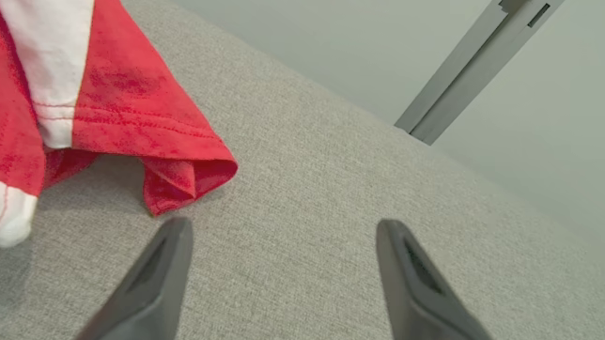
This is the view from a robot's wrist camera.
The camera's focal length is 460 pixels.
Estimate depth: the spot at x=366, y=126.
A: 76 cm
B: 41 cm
B
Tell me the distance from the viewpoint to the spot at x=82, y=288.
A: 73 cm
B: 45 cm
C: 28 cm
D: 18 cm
D
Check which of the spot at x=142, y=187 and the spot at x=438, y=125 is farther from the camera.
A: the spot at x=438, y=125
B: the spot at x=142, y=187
A
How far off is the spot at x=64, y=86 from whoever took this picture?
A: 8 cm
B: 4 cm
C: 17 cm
C
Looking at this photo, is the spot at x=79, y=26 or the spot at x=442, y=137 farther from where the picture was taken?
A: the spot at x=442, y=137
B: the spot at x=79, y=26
A
